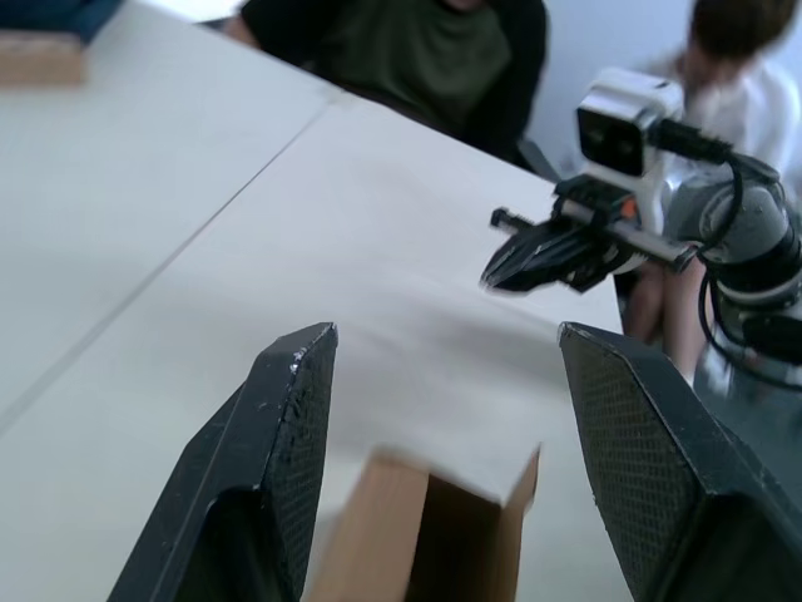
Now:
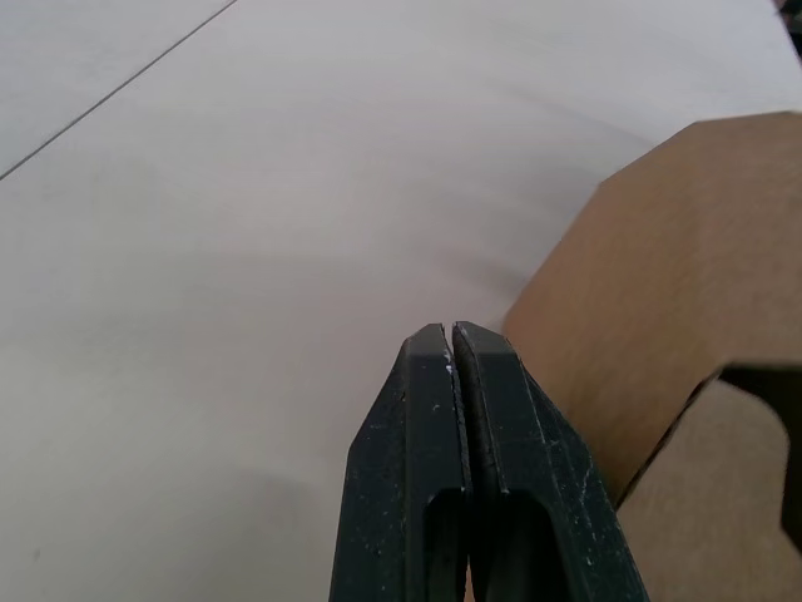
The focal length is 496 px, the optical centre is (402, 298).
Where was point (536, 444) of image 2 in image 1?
on the gripper
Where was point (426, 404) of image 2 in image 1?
on the gripper
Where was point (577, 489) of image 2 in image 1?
on the gripper
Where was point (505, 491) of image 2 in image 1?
on the gripper
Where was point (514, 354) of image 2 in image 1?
on the gripper
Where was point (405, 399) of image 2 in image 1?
on the gripper
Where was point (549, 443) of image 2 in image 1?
on the gripper
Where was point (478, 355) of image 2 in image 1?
on the gripper
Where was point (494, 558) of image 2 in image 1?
on the gripper
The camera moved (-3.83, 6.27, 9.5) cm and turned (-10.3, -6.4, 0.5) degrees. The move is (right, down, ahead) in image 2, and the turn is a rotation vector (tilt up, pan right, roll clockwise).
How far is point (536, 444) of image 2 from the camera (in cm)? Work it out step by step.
Match in image 1: it moves with the camera, so can't triangulate
Depth ≈ 6.1 cm
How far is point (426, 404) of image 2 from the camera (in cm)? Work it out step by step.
Match in image 1: it moves with the camera, so can't triangulate
Depth ≈ 6.7 cm
